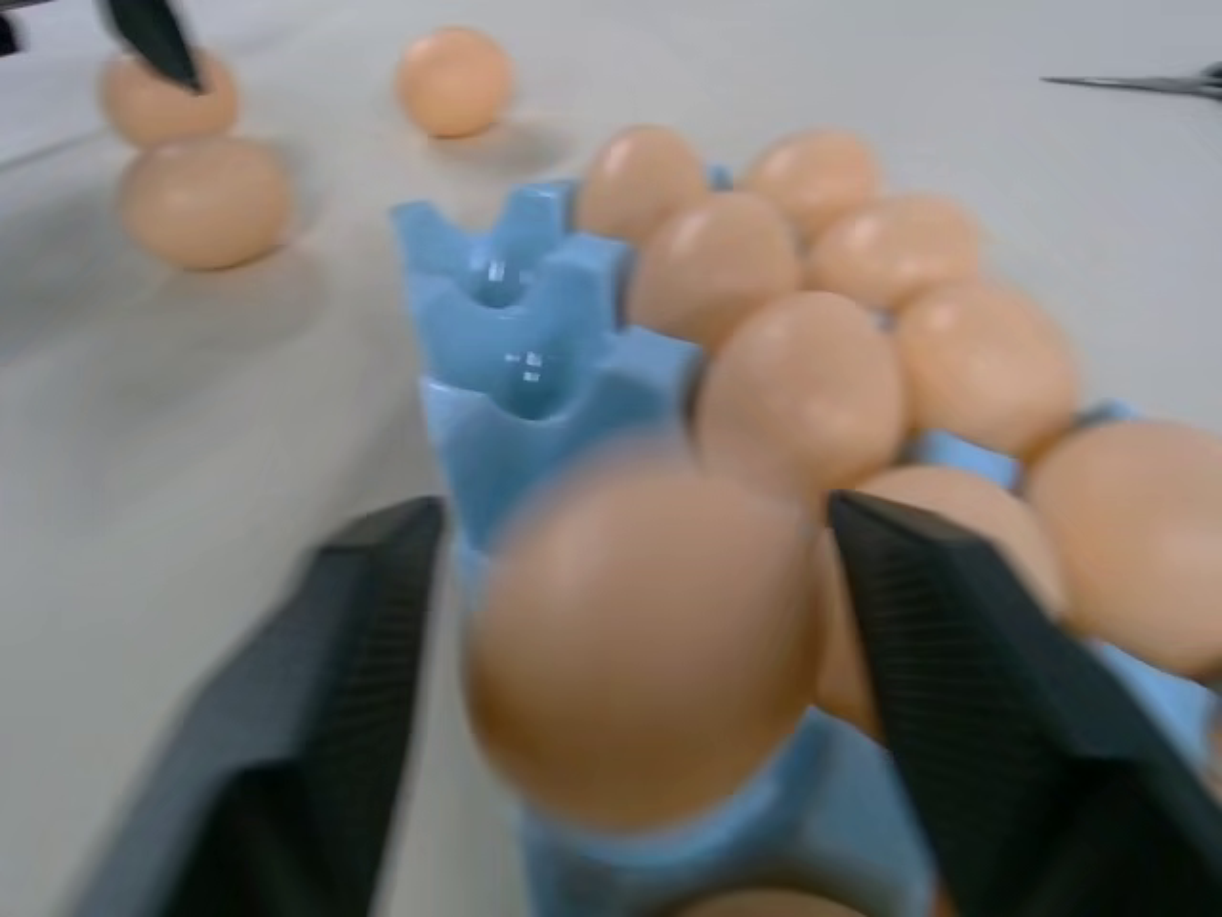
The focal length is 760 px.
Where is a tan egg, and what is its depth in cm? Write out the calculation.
Pixel: (205, 205)
Edge pixels: (205, 138), (205, 268)
Span in the image = 268 - 138 = 130 px
Actual span ~ 3.9 cm
Depth = focal length * actual span / span in the image = 760 * 3.9 / 130 = 22.8 cm
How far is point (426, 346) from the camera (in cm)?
17.8
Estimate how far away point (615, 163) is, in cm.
20.5
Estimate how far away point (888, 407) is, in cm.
14.4
